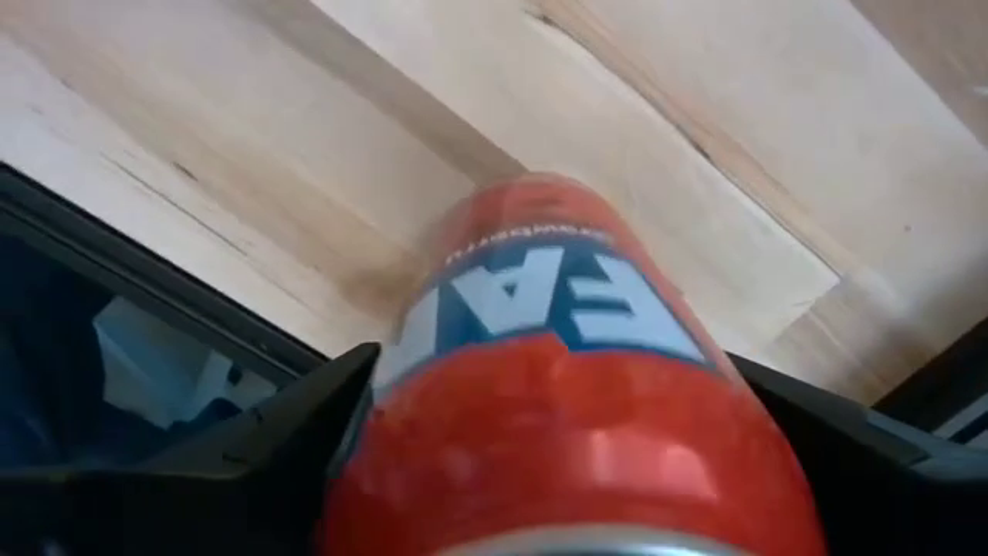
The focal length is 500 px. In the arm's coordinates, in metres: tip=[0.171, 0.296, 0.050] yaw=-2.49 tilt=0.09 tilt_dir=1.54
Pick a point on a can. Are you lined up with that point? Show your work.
Can: pixel (571, 425)
Where the gripper would land: (546, 260)
Gap right in the image ~ 0.000 m
Gap up in the image ~ 0.024 m, after correcting for the viewing angle (in raw pixels, the point is below the landing spot)
Image right, in the arm's axes = (cos(yaw), sin(yaw)) = (cos(-2.49), sin(-2.49)) = (-0.795, -0.606)
Image up, in the arm's axes = (-sin(yaw), cos(yaw)) = (0.606, -0.795)
Move = gap right * image right + gap up * image up = 0.000 * (-0.795, -0.606) + 0.024 * (0.606, -0.795) = (0.015, -0.019) m
Goal = tip + move = (0.171, 0.296) + (0.015, -0.019) = (0.186, 0.277) m
Length of the move = sqrt(0.015**2 + (-0.019)**2) = 0.024 m
Lined up (within 0.02 m)? 0.024 >= 0.02, so no
